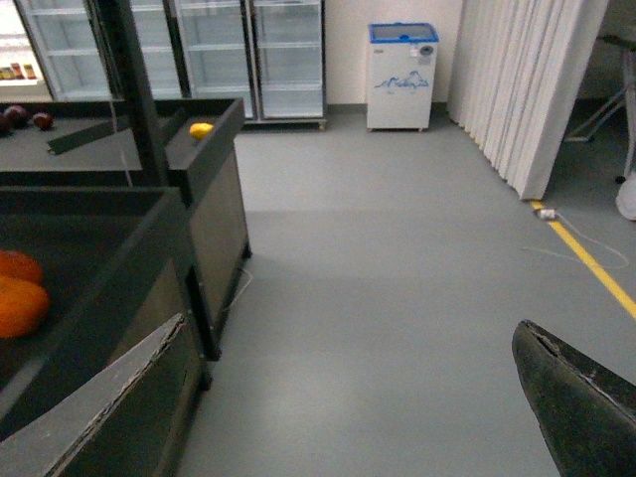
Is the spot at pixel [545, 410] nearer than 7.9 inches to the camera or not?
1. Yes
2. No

1

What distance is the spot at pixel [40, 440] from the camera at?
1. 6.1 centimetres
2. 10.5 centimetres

1

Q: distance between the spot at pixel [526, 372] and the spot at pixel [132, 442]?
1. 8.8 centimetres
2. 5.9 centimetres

1

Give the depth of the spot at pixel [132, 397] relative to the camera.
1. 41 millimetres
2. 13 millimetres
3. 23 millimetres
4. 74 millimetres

4

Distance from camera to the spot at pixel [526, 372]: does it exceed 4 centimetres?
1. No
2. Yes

2

